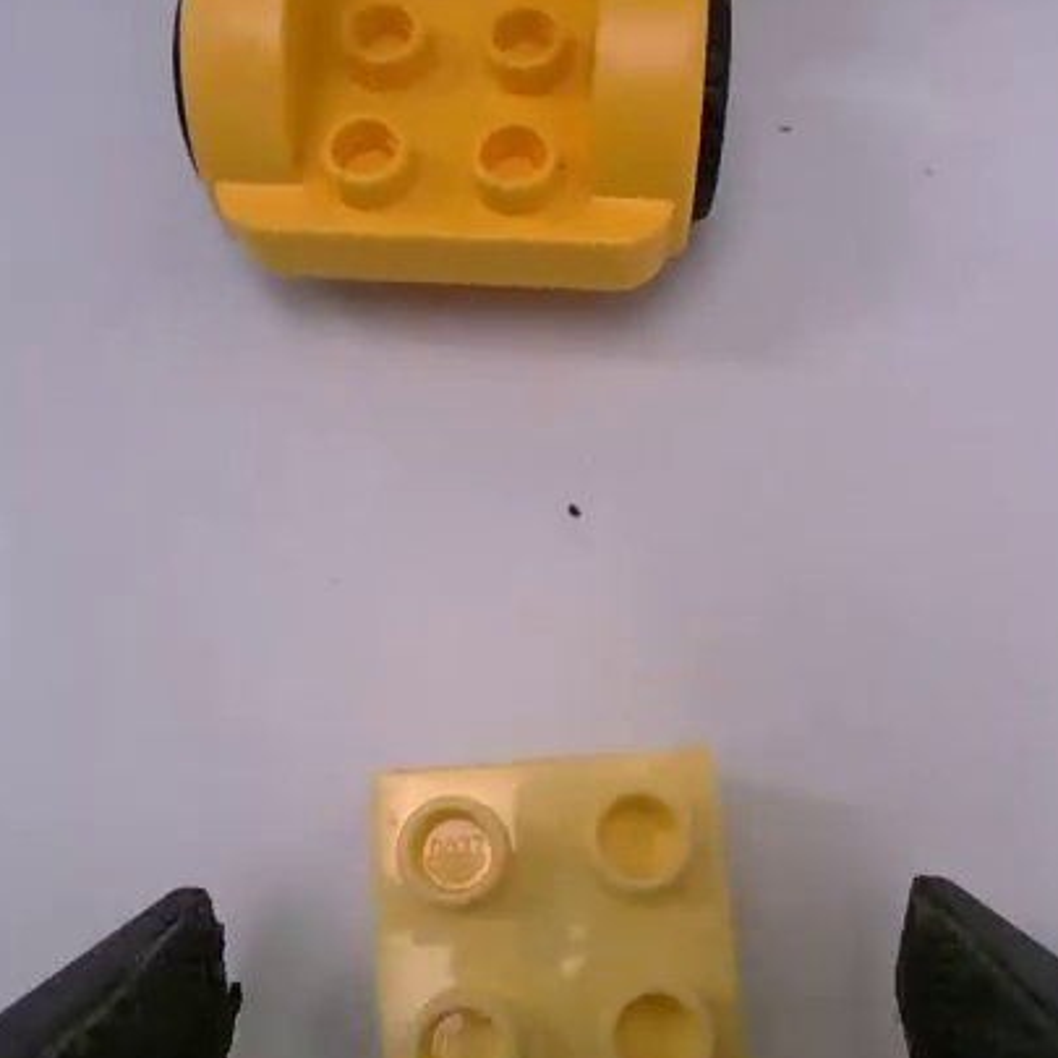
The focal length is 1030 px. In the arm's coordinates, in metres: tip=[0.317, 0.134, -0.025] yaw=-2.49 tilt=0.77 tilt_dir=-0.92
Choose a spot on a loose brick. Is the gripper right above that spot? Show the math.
Loose brick: pixel (557, 957)
Where the gripper would land: (564, 941)
Error right in the picture ≈ -0.001 m
Error up in the picture ≈ -0.001 m
Picture right, in the arm's axes = (cos(yaw), sin(yaw)) = (cos(-2.49), sin(-2.49)) = (-0.795, -0.606)
Picture up, in the arm's axes = (-sin(yaw), cos(yaw)) = (0.606, -0.795)
Move = error right × picture right + error up × picture up = -0.001 × (-0.795, -0.606) + (-0.001) × (0.606, -0.795) = (0.000, 0.001) m
Target = tip + move = (0.317, 0.134) + (0.000, 0.001) = (0.317, 0.135) m
Length of the move = √(0.000² + 0.001²) = 0.001 m
Lined up (within 0.02 m)? 0.001 < 0.02, so yes
